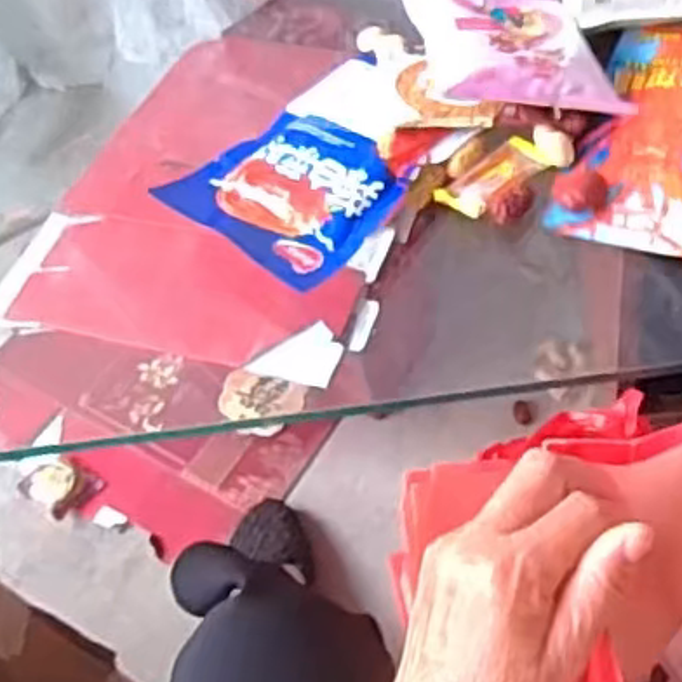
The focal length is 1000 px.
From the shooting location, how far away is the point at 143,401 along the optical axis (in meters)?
1.105

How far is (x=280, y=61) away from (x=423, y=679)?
2.923ft

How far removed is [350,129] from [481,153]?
0.077 metres

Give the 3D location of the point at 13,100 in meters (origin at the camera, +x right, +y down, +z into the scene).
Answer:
(-0.411, -0.311, 1.318)

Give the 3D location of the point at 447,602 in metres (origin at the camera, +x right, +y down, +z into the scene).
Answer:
(0.043, 0.098, 0.398)

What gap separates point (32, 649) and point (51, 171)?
0.886 meters

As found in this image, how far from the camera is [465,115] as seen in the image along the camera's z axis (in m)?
0.548

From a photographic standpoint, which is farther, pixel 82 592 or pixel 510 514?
pixel 82 592

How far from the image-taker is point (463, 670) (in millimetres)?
390

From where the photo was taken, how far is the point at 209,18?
1.180m

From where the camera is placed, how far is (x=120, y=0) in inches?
47.00

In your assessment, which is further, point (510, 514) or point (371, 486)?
point (371, 486)

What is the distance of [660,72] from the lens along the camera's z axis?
56.1 cm

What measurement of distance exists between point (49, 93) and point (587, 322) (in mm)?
779

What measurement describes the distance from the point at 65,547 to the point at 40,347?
0.656ft

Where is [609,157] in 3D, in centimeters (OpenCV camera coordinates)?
(15.1, -10.2, 53.8)

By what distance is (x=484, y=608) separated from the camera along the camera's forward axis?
387mm

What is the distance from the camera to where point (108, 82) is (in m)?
1.397

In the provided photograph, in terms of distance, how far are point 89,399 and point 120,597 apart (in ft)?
0.679

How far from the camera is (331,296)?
1174 mm
